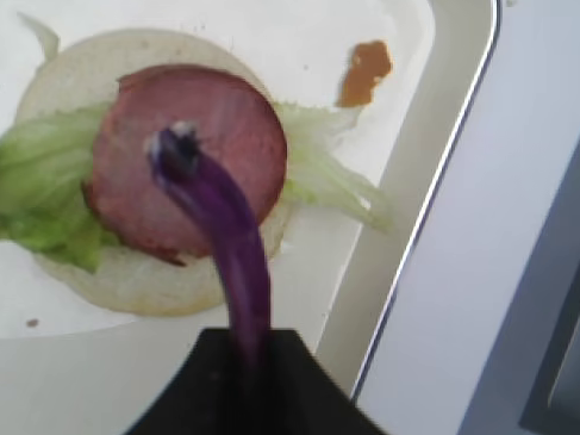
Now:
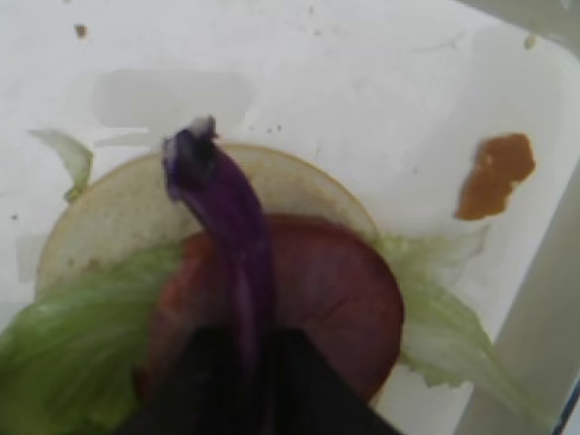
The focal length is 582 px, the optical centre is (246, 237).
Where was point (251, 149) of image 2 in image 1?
[180, 35]
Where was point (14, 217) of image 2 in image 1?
out of view
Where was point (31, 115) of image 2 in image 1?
[14, 4]
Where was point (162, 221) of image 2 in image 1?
[111, 82]
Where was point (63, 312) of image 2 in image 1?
[35, 132]
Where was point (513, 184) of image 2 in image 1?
[376, 79]
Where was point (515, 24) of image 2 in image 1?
out of view
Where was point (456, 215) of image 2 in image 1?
[336, 103]
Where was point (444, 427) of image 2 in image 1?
[332, 275]
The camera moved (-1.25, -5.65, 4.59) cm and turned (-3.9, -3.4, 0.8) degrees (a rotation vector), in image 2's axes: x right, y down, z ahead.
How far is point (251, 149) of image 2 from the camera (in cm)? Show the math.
Match in image 1: (180, 35)
Lens distortion: small
Without the rotation = (180, 35) rotated by (3.9, 3.4, -0.8) degrees = (210, -9)
Disparity in y = -9 - 149 = -158 px
Pixels from centre = -9 - 237 = -246 px
Depth = (focal length × move down - pixels from centre × move ahead) / disparity = (582 × (-5.65) - (-246) × 4.59) / (-158) = (-3288.3 - (-1129.14)) / (-158) = -2159.16 / (-158) = 13.7 cm
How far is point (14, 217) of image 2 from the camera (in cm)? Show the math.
Match in image 1: out of view, so can't triangulate
Estimated depth ≈ 14.5 cm
